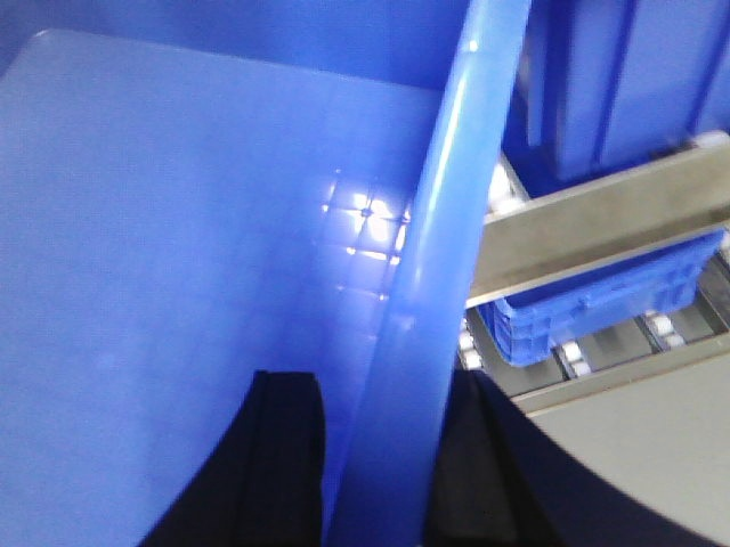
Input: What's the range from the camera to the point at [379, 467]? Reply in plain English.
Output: About 9.6cm from the camera.
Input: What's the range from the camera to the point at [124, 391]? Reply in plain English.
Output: About 26.4cm from the camera.
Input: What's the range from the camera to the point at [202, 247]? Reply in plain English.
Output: About 29.6cm from the camera.
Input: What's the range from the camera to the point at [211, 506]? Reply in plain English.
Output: About 7.8cm from the camera.
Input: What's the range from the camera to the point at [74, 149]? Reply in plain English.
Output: About 32.8cm from the camera.
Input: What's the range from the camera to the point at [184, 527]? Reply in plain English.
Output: About 7.4cm from the camera.
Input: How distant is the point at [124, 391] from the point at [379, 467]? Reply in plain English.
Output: Best guess: 20.6cm.
